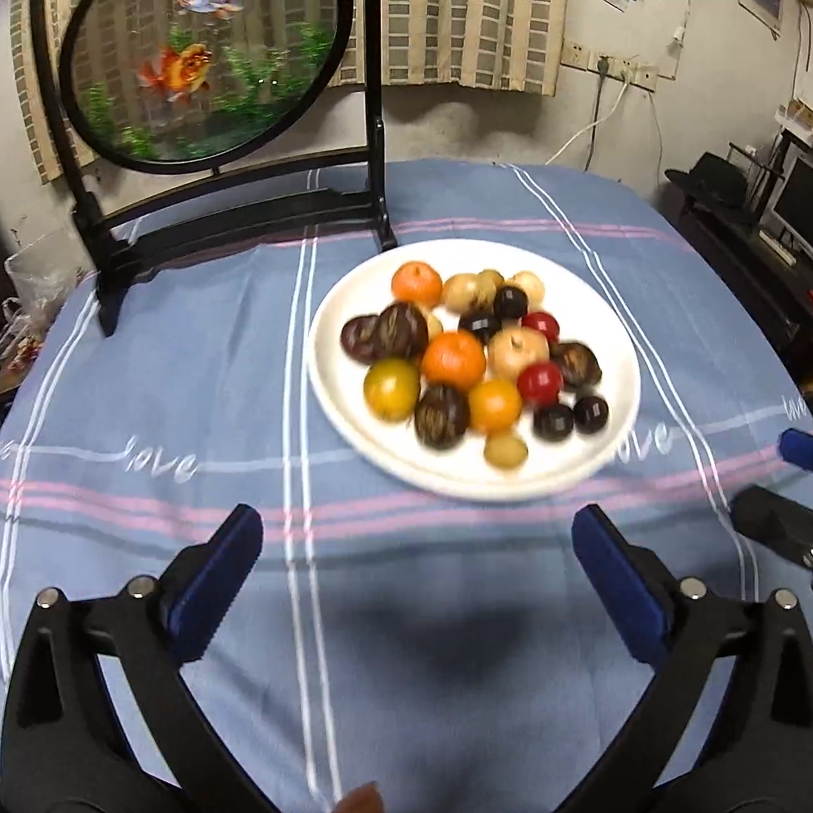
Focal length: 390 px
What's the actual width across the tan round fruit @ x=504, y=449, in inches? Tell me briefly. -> The tan round fruit @ x=504, y=449 is approximately 1.1 inches in width.
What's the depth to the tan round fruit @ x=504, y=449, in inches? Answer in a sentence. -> The distance from the camera to the tan round fruit @ x=504, y=449 is 9.1 inches.
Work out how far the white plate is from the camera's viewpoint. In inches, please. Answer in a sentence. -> From the look of it, the white plate is 8.9 inches from the camera.
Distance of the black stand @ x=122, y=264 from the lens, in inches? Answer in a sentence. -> In this image, the depth of the black stand @ x=122, y=264 is roughly 13.7 inches.
